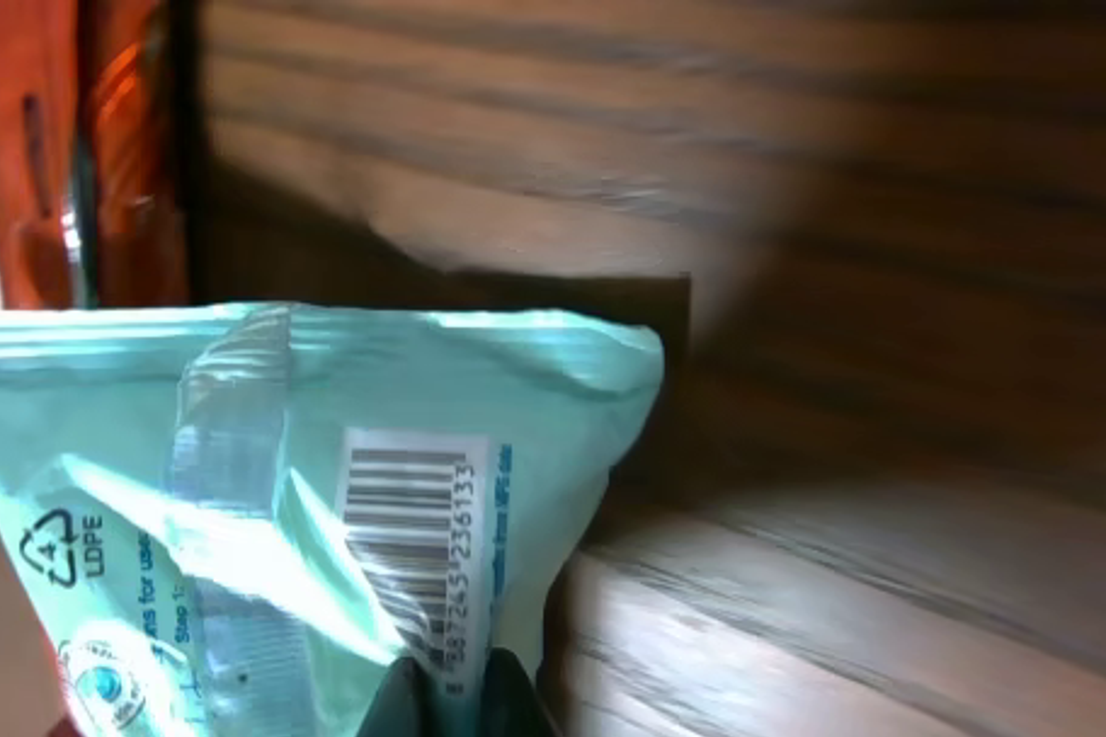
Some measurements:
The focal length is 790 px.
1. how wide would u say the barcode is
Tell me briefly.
roughly 1.3 centimeters
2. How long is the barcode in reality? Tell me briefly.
around 2.2 centimeters
